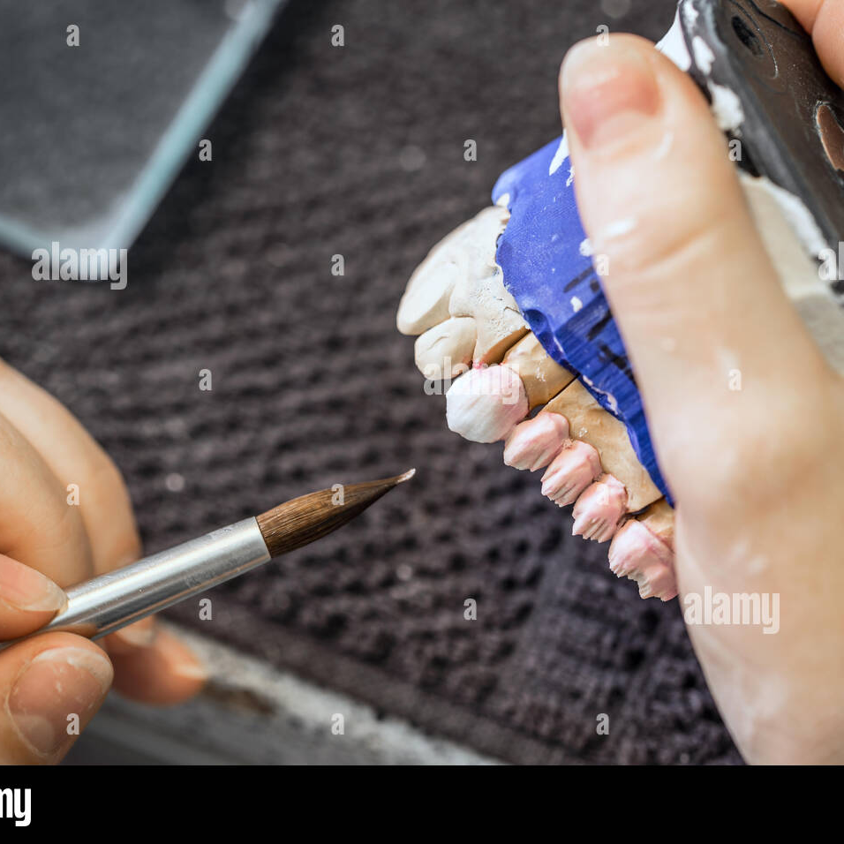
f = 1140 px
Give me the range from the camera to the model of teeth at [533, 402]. Roughly 13.9 centimeters.
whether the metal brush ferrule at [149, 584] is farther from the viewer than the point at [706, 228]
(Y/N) Y.
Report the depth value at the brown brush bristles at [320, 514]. Roughly 14.5 centimeters.
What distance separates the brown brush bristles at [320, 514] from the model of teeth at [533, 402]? Roughly 3.1 centimeters.
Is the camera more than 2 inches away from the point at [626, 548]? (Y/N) Y.
